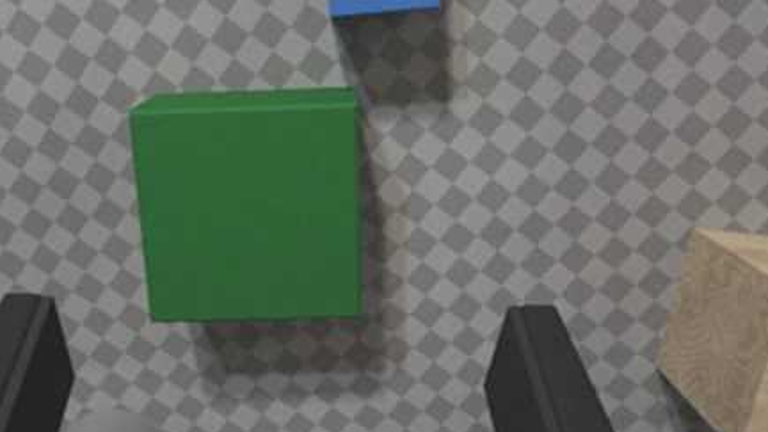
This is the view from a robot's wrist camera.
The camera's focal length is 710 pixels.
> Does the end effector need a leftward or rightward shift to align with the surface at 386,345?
right
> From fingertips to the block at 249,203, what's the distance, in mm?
57 mm
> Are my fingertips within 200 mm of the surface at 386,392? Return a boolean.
true
